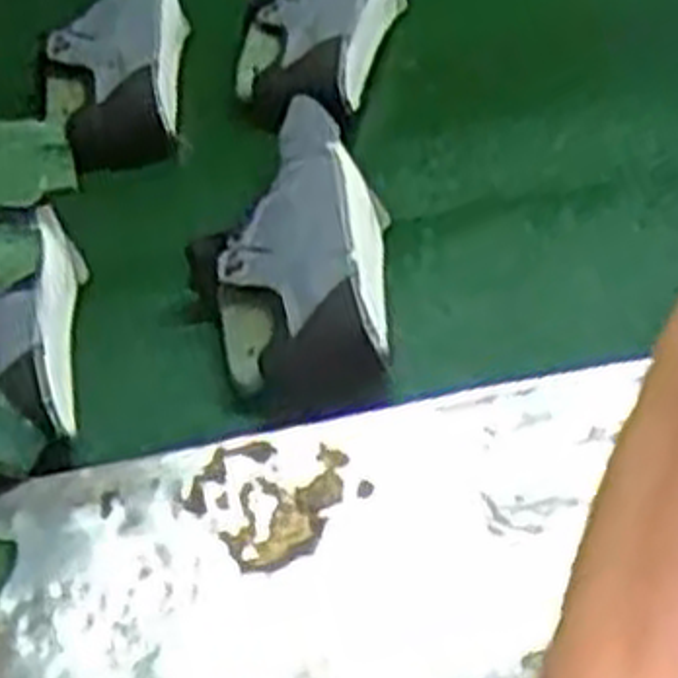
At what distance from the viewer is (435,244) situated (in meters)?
1.17

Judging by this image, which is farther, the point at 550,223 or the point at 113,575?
the point at 550,223

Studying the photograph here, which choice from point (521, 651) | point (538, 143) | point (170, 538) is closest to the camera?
point (521, 651)

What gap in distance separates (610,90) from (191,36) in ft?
1.35

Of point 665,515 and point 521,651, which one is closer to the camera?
point 665,515

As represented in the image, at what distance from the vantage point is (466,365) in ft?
3.60

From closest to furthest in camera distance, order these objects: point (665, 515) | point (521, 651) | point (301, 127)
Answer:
point (665, 515)
point (521, 651)
point (301, 127)

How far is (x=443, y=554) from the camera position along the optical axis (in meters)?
0.90

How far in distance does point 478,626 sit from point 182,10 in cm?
68.7

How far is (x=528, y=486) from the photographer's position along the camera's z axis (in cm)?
93.4

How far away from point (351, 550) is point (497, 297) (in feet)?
0.99

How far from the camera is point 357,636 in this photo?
86.1cm

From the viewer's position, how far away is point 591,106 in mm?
1333

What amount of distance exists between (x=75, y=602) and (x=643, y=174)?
60.2 centimetres

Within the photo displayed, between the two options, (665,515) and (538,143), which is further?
(538,143)

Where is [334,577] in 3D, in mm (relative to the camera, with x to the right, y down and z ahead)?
(-3, 150, 896)

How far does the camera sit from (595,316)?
3.765 ft

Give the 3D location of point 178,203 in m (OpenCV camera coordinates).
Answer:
(-0.138, -0.116, 1.198)

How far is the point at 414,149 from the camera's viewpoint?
1.27 meters

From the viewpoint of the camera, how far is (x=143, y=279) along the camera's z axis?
3.715 feet

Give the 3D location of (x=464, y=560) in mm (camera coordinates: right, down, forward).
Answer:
(79, 139, 898)

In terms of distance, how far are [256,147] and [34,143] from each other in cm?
22.1

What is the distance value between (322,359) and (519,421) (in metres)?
0.17
